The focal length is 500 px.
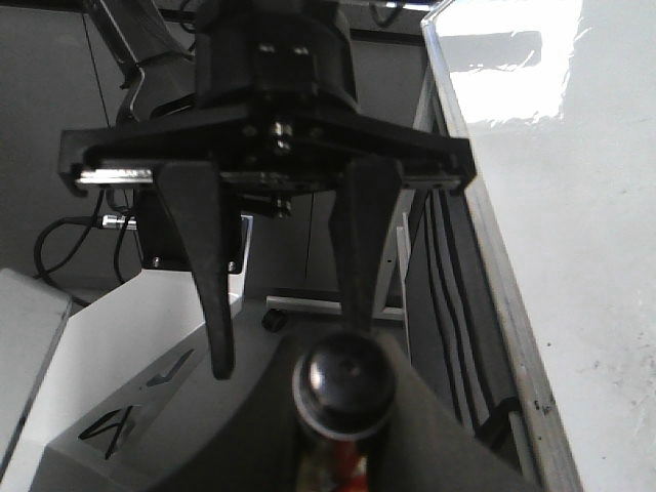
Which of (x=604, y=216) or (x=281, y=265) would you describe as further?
(x=281, y=265)

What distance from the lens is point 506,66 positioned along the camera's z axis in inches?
21.87

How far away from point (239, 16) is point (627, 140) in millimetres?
310

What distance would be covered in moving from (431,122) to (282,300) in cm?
66.6

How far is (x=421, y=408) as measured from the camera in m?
0.08

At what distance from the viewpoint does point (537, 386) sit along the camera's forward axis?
0.31 metres

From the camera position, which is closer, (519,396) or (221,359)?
(221,359)

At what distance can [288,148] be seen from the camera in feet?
0.64

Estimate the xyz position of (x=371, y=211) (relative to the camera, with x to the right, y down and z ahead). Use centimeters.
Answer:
(1.5, -0.9, 18.5)

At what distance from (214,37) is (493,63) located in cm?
45.6

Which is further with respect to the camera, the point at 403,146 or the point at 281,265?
the point at 281,265

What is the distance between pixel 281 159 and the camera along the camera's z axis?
0.21 m

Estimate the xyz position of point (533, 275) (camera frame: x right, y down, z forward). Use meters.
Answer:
(0.147, 0.029, 0.370)

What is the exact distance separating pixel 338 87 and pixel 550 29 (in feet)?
1.43

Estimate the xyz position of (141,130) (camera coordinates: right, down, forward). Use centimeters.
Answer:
(-7.1, -3.9, 18.9)

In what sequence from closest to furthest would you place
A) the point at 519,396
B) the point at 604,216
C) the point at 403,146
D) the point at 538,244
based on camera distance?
1. the point at 403,146
2. the point at 519,396
3. the point at 604,216
4. the point at 538,244

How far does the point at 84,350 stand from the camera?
0.46 meters

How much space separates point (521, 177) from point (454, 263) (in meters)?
0.19

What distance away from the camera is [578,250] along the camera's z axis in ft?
1.16

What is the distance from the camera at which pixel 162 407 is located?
0.52 metres

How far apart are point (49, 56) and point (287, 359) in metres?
0.98

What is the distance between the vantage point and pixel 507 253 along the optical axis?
0.40 m

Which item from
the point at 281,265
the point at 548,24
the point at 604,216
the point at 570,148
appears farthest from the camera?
the point at 281,265
